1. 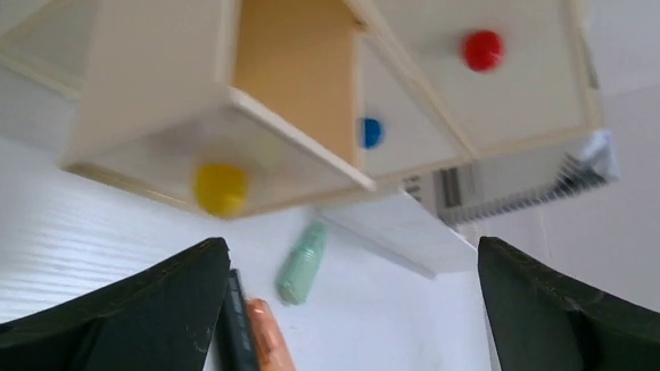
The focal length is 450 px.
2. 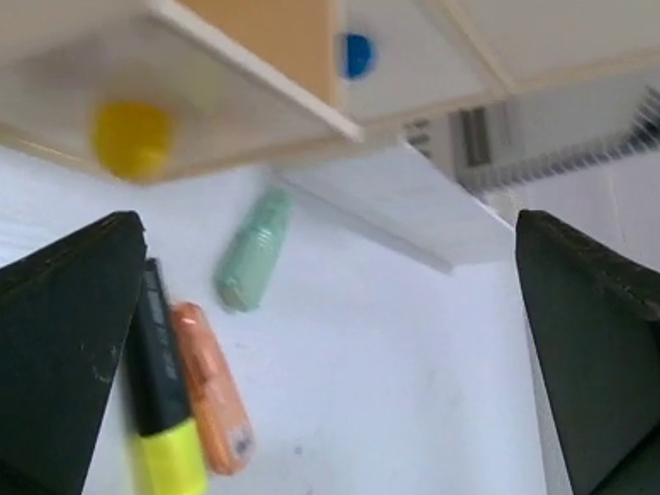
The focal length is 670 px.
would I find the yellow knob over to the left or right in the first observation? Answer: Left.
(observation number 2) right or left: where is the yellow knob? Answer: Left.
